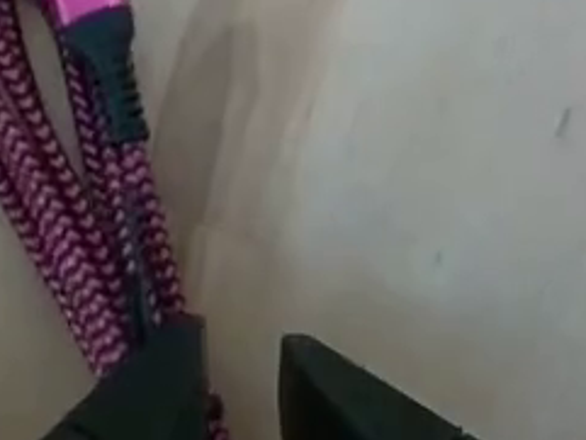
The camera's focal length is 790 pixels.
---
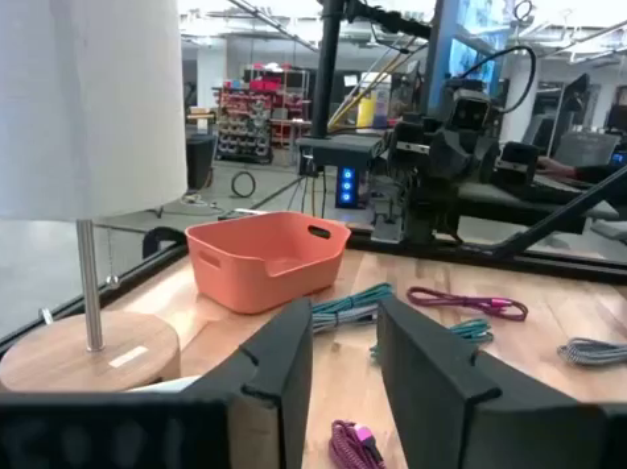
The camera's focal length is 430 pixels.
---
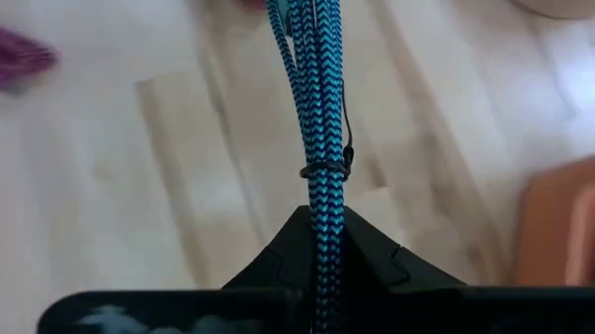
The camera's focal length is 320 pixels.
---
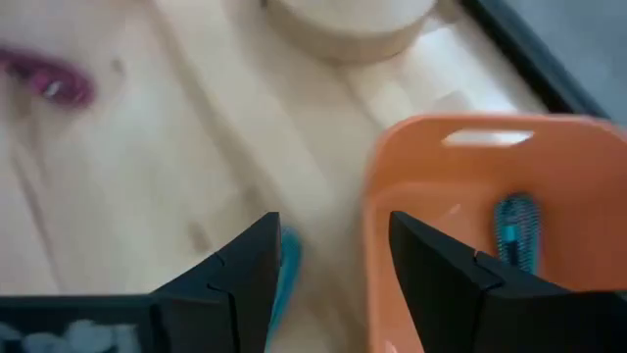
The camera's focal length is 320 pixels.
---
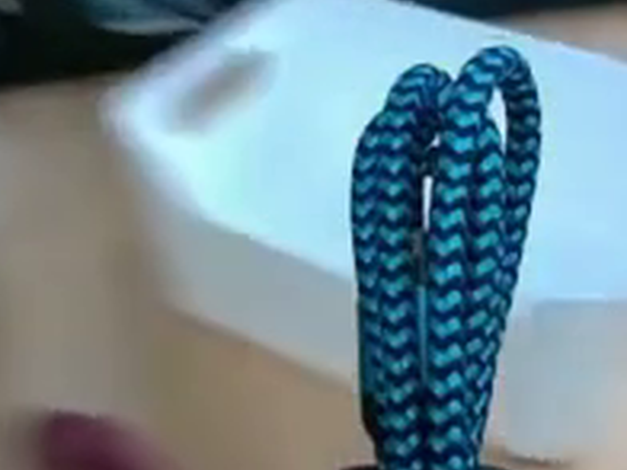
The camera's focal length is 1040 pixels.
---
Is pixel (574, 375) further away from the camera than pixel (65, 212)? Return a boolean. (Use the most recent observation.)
false
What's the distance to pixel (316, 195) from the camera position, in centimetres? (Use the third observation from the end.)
8.7 centimetres
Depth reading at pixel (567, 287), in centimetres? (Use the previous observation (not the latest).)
19.4 centimetres
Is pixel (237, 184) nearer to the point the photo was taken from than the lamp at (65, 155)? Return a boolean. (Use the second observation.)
false
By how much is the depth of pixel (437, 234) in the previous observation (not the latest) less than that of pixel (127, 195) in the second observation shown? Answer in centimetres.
17.5 centimetres
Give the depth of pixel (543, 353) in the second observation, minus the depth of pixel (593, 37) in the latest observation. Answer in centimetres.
-21.6 centimetres
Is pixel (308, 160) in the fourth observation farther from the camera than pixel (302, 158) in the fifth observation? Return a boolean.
false
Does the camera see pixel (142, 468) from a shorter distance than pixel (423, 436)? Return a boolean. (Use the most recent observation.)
false
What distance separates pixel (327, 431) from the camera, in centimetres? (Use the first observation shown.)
8.5 centimetres
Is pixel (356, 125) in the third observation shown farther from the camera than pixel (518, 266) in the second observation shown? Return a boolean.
false
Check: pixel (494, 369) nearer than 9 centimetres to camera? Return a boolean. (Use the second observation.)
true
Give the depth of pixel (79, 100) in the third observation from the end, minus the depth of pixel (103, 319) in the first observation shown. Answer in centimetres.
8.4 centimetres
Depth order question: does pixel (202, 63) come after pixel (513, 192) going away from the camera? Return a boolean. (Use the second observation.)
true
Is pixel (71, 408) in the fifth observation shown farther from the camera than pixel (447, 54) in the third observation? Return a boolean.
true
